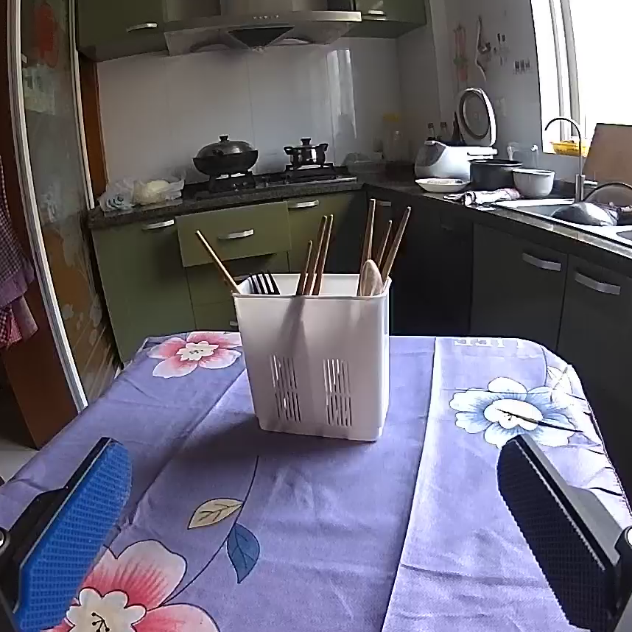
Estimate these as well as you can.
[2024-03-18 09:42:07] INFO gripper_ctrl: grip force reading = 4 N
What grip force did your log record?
The log recorded a grip force of 4 N.

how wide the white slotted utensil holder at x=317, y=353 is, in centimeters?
14.3

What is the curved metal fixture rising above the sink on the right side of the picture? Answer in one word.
Faucet

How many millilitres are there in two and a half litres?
There are 2,500 millilitres in two and a half litres.

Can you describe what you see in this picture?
A white slotted container of chopsticks and other utensils stands on a table with a purple floral cloth, in a kitchen with green cabinets, a stove and a sink.

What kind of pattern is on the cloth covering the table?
Large flowers and leaves

